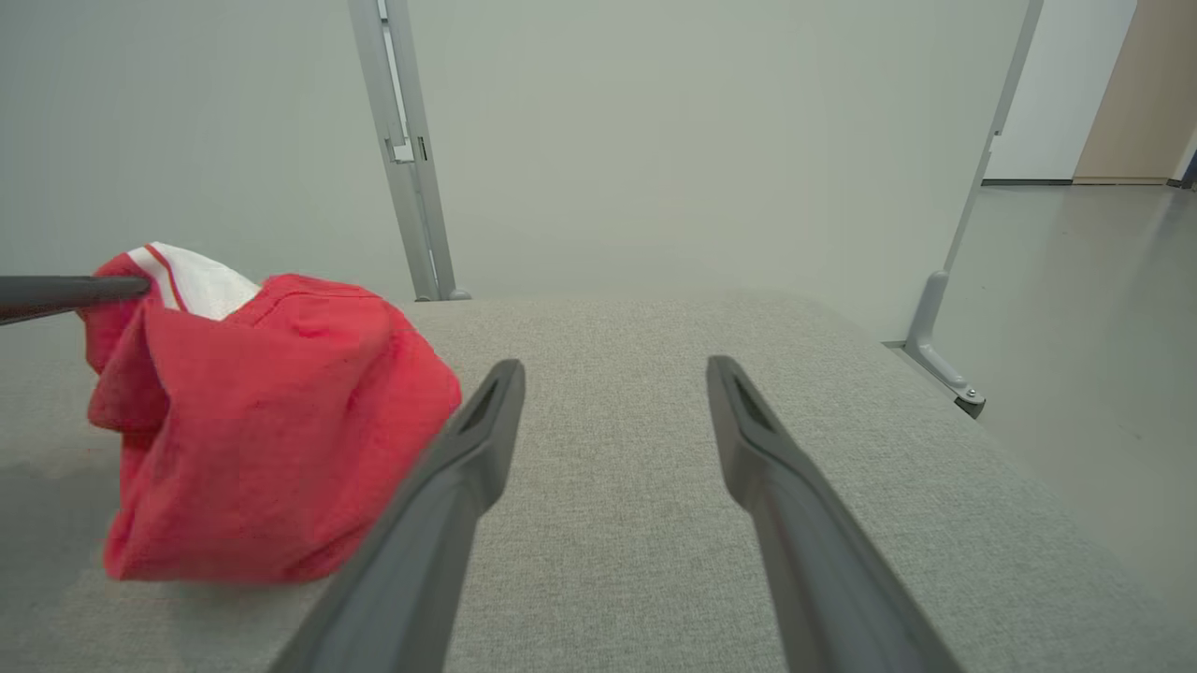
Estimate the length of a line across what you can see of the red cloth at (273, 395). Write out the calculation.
Physical span ≈ 15.9 cm
Endpoints: (265, 285), (288, 581)
Apparent span = sqrt((288 - 265)^2 + (581 - 285)^2) = 297 px
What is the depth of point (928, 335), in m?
0.949
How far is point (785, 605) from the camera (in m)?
0.065
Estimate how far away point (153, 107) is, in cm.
64.9
